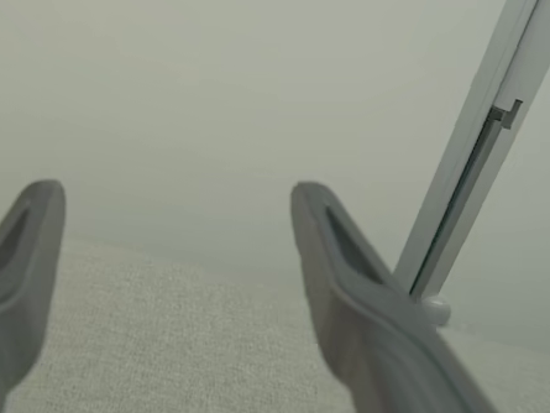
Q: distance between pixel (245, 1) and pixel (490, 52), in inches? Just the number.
10.6
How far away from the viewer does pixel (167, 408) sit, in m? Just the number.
0.316
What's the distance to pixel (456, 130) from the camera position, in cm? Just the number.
70.7
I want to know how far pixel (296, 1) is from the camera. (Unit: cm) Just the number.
64.3
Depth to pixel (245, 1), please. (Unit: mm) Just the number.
641
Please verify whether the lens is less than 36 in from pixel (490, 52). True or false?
true
